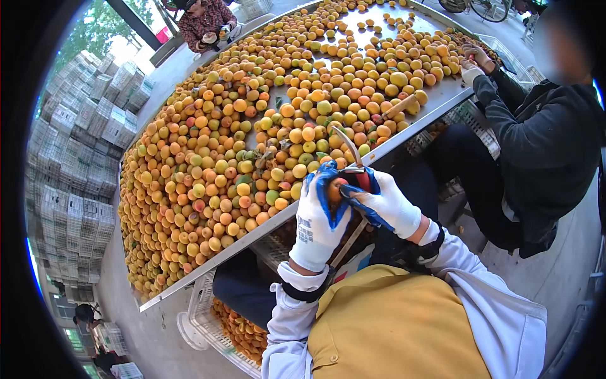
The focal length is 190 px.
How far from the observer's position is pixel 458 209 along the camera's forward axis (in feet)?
2.529

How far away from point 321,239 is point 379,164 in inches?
27.72

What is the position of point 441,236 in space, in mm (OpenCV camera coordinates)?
(216, 80, 284)

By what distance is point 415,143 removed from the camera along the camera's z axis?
0.744 m

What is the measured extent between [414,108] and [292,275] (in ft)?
1.728

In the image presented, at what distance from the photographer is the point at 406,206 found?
28.3cm

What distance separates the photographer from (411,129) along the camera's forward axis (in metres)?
0.445

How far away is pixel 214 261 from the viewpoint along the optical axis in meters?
0.475

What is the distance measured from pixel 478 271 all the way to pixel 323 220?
323 millimetres

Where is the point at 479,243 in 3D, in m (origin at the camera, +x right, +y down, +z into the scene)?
(0.798, 0.261, 0.684)

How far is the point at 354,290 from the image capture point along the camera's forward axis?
33.2 cm

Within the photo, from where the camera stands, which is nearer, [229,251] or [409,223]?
[409,223]

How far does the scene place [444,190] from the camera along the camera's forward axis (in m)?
0.743

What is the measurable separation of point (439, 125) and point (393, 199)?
0.867 meters

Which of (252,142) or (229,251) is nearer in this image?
(229,251)

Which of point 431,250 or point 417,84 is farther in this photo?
point 417,84

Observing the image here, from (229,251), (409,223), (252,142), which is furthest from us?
(252,142)

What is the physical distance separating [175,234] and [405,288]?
664mm

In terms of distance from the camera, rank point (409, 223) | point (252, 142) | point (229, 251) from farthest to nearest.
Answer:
1. point (252, 142)
2. point (229, 251)
3. point (409, 223)

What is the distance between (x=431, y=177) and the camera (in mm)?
466

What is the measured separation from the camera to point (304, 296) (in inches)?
11.63

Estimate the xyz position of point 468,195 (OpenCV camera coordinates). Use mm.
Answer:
(478, 13, 485)

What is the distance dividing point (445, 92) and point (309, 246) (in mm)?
666
